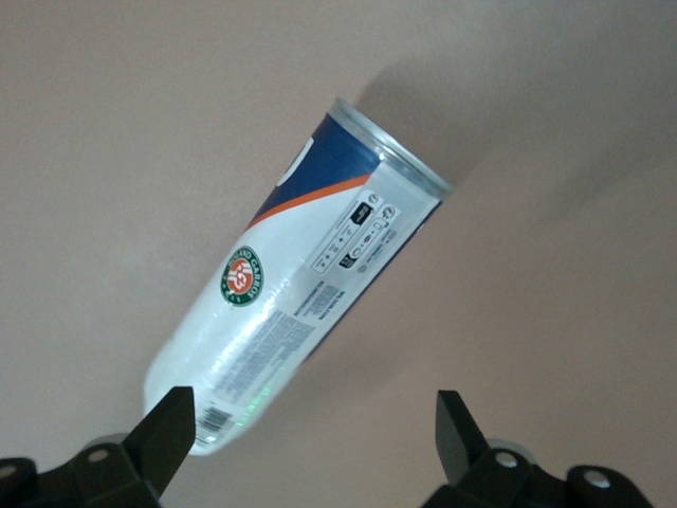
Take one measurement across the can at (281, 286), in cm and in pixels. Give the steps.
Physical span ~ 6.5 cm
Endpoints: (233, 246), (330, 327)
Span in the image = sqrt((330 - 233)**2 + (327 - 246)**2) = 126 px
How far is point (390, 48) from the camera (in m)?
0.223
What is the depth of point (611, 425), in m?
0.296
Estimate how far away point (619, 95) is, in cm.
22.4
